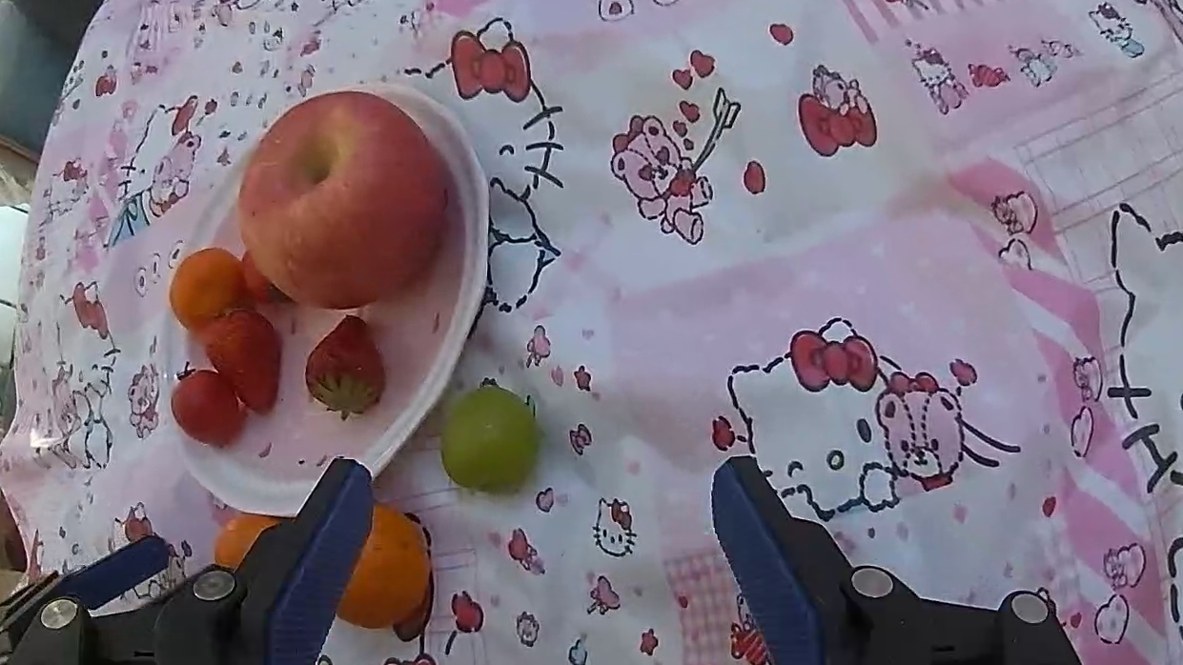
Q1. Which is shorter in length in real life, the green fruit @ (488, 428) or the red apple @ (345, 187)?
A: the red apple
B: the green fruit
A1. B

Q2. Judging by the image, which way, down or up, should the green fruit @ (488, 428) go to reach the red apple @ (345, 187)?
A: up
B: down
A2. A

